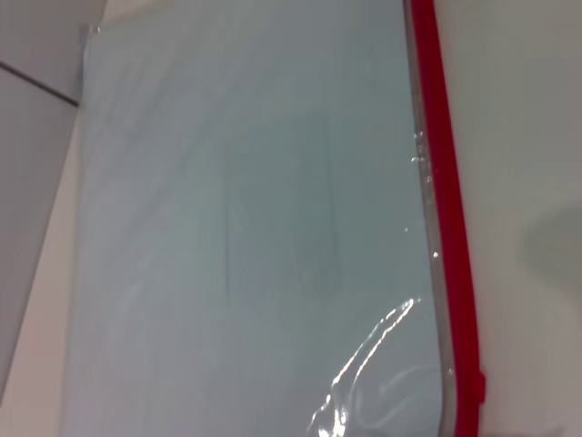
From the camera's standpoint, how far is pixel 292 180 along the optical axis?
279mm

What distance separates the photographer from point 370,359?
0.24 m

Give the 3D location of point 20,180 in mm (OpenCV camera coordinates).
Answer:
(-164, -25, 346)

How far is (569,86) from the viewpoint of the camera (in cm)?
22.5

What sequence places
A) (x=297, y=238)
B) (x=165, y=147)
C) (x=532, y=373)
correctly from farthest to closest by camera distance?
(x=165, y=147) → (x=297, y=238) → (x=532, y=373)

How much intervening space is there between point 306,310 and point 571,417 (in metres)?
0.11

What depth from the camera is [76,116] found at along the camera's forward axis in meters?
0.37

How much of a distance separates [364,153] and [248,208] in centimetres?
6.7

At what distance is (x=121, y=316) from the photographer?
0.32m

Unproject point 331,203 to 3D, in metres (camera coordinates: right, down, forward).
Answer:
(0.022, -0.008, 0.265)

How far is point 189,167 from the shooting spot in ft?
1.03

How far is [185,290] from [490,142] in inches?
6.64

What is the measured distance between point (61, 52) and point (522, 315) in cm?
31.1

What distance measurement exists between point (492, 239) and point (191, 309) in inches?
6.06

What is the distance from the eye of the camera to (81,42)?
37.1cm

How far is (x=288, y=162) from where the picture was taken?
11.11 inches

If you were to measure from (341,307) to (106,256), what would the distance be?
156mm

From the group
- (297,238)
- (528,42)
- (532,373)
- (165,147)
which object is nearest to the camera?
(532,373)

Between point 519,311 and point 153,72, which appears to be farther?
point 153,72

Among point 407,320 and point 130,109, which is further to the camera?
point 130,109

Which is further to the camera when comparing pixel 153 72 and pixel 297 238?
pixel 153 72

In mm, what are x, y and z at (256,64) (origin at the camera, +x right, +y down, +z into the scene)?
(-15, -87, 307)

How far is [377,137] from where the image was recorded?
0.26m
